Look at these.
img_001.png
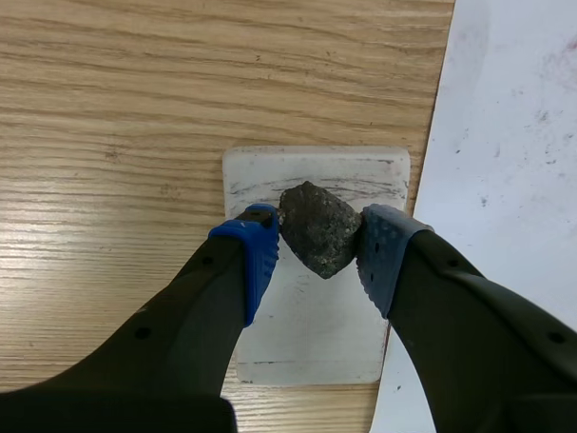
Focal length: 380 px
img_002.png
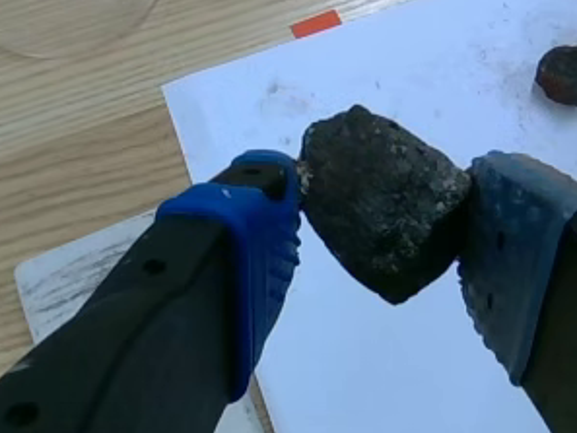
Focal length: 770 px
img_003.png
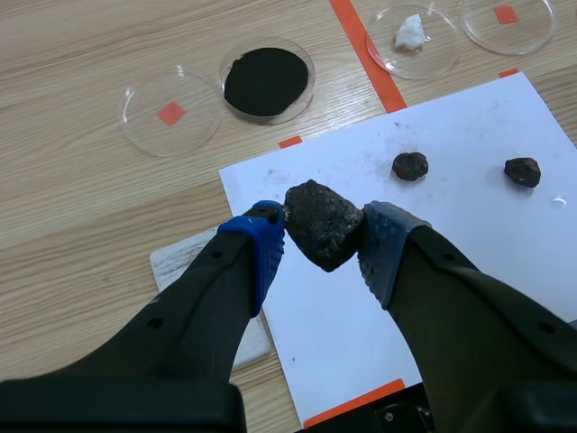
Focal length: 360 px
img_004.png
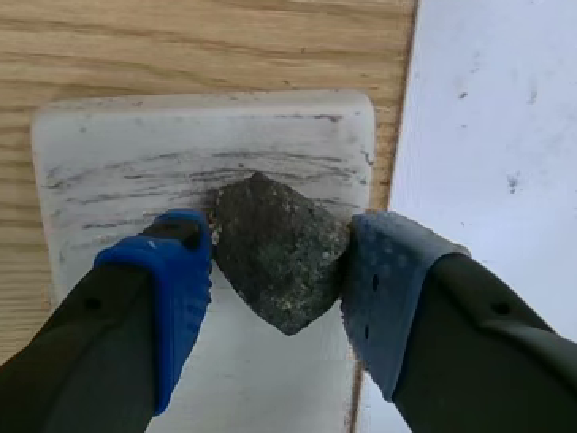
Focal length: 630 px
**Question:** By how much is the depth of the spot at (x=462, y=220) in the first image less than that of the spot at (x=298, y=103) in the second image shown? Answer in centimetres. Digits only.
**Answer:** 15.5

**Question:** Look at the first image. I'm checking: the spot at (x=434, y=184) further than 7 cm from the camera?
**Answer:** yes

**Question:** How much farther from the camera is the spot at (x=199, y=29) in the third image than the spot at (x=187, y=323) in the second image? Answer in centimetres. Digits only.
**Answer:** 25.2

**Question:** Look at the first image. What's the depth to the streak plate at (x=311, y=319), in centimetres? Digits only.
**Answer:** 14.7

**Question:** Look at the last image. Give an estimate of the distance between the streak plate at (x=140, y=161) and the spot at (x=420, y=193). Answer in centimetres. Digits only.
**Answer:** 6.0

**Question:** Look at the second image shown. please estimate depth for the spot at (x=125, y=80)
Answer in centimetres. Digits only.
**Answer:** 30.7

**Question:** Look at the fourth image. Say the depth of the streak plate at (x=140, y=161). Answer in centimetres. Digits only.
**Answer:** 11.1

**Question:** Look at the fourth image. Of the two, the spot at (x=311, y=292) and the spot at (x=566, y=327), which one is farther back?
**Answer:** spot at (x=566, y=327)

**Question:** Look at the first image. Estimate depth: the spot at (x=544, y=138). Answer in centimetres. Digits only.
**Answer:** 13.3

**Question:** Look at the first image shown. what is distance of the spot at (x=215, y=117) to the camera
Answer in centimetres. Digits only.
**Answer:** 12.8

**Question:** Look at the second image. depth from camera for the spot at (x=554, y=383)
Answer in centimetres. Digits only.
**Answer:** 11.9

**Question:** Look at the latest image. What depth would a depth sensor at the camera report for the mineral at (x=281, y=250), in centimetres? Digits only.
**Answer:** 12.9

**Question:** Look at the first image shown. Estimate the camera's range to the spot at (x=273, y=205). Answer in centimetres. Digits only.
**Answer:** 12.9

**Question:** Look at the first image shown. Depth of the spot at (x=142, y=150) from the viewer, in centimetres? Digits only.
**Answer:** 13.1

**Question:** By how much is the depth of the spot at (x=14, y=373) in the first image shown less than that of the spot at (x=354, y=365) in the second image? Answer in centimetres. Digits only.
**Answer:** 10.1

